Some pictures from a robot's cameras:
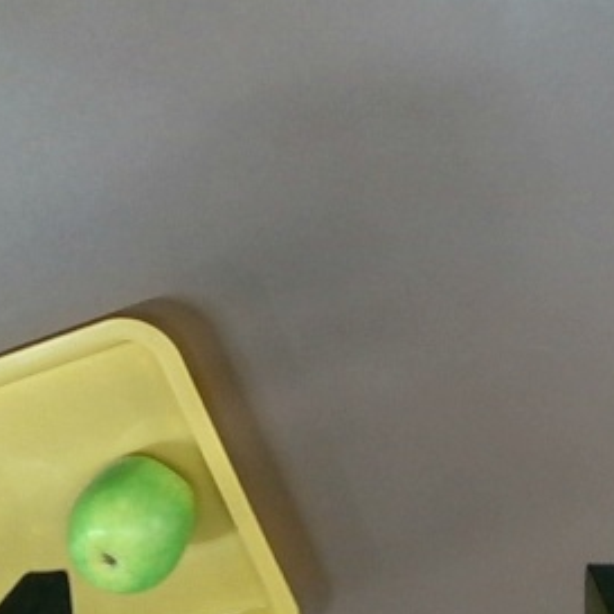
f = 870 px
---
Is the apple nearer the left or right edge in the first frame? Left.
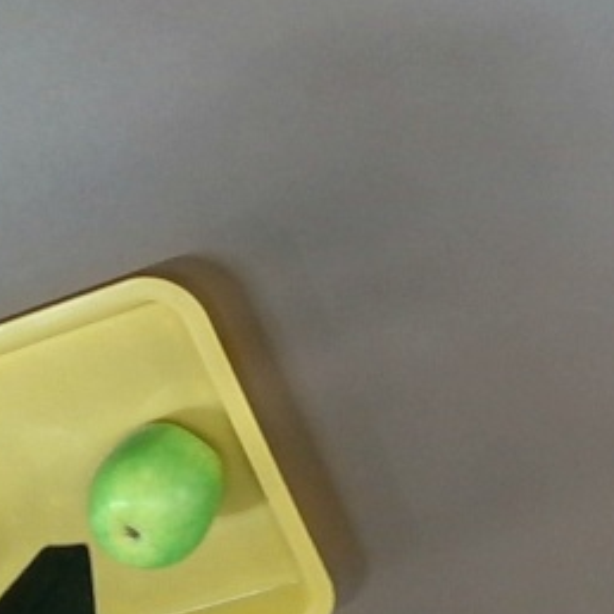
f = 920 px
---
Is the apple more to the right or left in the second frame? Left.
